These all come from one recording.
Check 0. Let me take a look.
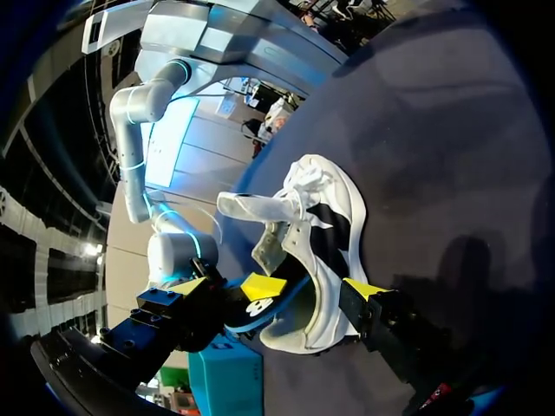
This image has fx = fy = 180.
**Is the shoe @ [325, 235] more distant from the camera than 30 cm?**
nope

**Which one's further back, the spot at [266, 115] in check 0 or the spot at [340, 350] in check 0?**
the spot at [266, 115] in check 0

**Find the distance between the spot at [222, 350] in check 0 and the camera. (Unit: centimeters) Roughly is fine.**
35 cm

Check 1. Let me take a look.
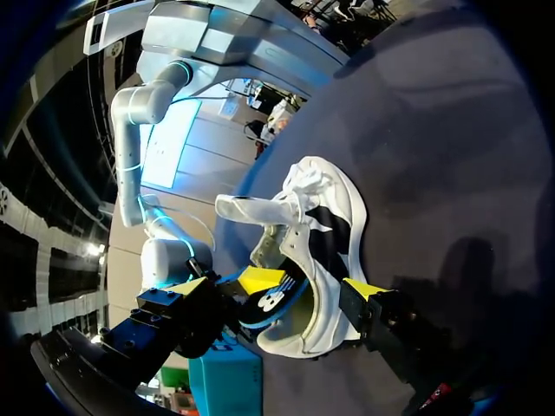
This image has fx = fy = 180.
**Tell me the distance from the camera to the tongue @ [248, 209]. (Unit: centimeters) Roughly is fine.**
17 cm

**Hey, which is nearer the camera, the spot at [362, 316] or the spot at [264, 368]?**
the spot at [362, 316]

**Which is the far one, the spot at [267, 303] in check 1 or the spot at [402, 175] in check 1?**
the spot at [402, 175] in check 1

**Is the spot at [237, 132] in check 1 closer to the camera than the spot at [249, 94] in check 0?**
nope

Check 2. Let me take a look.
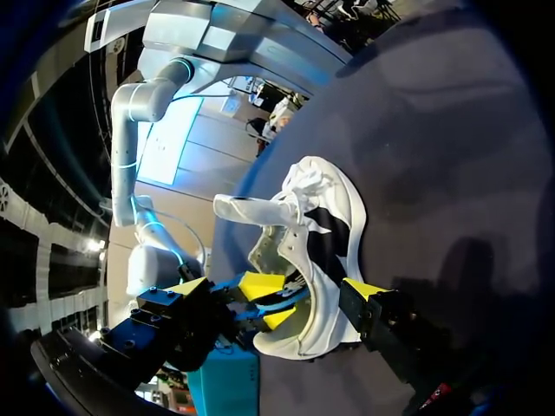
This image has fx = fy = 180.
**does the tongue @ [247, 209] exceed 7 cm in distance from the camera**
yep

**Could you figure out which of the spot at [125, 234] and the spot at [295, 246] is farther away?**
the spot at [125, 234]

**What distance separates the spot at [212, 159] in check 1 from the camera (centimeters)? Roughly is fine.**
245 cm

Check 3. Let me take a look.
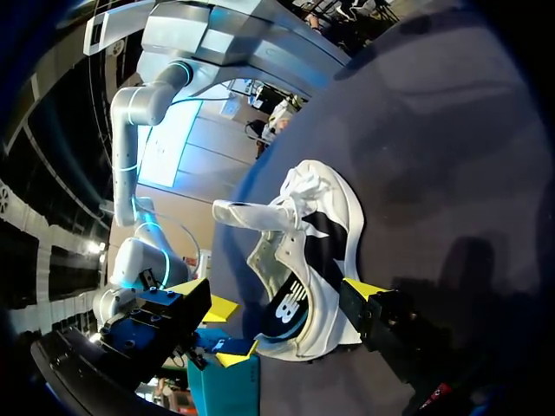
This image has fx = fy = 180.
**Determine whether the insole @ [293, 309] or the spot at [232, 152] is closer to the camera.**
the insole @ [293, 309]

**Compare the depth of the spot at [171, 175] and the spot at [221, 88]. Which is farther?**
the spot at [221, 88]

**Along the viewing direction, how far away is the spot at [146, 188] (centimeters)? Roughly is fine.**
181 cm

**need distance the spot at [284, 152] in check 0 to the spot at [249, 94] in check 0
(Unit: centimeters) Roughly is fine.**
243 cm

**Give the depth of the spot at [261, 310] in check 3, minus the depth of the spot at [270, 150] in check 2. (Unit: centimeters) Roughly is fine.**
-19 cm

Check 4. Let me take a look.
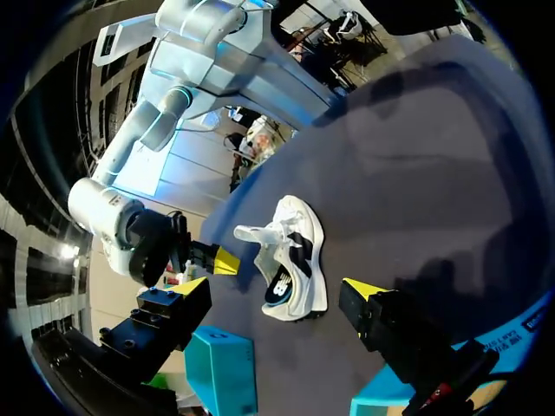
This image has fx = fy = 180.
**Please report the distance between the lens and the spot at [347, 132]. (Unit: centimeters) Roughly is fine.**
41 cm

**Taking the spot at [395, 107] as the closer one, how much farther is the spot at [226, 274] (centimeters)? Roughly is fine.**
40 cm

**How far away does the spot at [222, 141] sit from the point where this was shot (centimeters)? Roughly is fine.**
294 cm

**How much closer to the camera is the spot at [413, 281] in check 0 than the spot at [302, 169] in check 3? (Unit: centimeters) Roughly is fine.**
12 cm

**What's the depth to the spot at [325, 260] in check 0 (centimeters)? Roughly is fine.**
18 cm

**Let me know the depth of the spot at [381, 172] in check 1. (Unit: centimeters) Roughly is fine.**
21 cm

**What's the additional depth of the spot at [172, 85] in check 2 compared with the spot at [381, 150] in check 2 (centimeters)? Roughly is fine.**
17 cm

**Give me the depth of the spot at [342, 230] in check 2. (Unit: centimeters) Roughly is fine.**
20 cm

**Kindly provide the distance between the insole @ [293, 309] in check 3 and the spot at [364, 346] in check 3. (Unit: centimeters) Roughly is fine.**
11 cm

